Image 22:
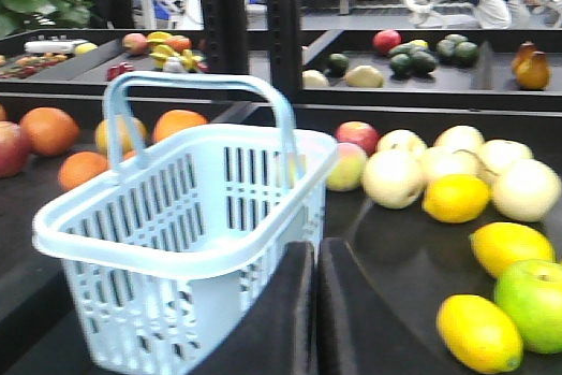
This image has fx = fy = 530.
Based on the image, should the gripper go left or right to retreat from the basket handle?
Right
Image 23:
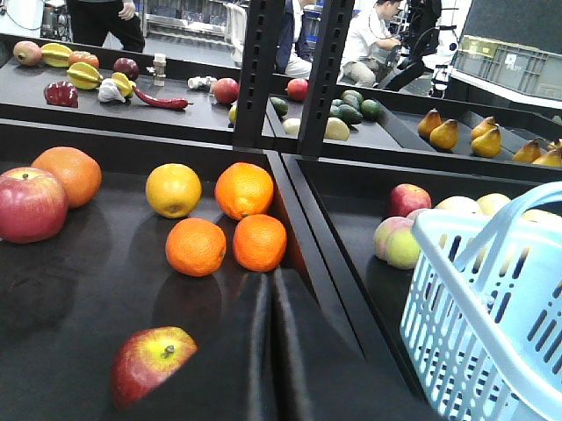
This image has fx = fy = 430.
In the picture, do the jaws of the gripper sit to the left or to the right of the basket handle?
Left
